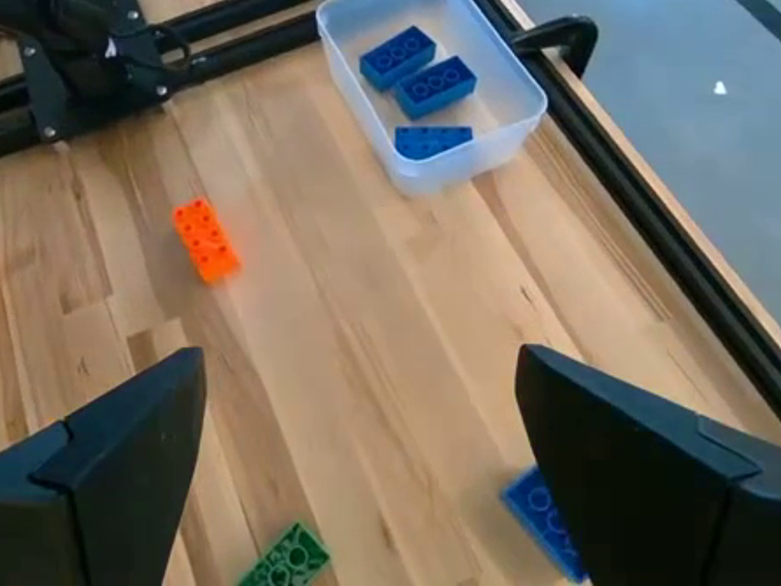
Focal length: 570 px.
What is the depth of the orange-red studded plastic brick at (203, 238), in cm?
47.1
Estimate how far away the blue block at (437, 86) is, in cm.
48.1
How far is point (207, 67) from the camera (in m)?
0.539
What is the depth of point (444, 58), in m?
0.513
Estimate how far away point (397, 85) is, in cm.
49.1
